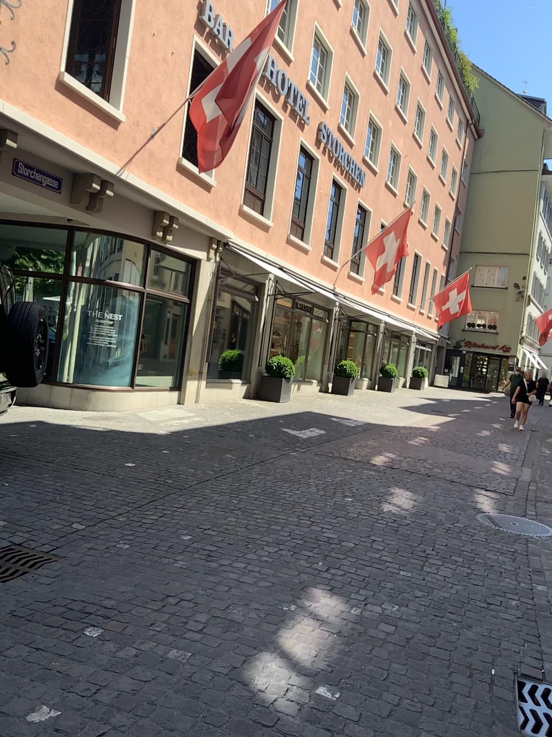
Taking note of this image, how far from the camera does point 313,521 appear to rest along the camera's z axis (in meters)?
4.95

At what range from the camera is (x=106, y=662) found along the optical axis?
98.4 inches

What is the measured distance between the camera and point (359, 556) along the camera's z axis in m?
4.27

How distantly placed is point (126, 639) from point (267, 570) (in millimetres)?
1220

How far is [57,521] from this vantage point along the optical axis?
4.31m

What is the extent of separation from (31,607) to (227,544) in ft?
4.87

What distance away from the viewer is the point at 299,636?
2961 mm

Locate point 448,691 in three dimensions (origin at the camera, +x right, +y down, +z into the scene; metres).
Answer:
(0.75, 1.42, 2.70)

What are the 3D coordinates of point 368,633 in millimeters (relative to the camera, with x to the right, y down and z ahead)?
(460, 1350, 3115)

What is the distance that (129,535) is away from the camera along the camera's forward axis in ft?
13.6

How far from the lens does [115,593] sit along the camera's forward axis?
126 inches

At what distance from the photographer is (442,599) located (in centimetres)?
373

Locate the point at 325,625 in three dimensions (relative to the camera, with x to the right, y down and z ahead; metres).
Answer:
(0.24, 1.31, 3.13)

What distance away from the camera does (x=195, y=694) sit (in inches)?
93.0
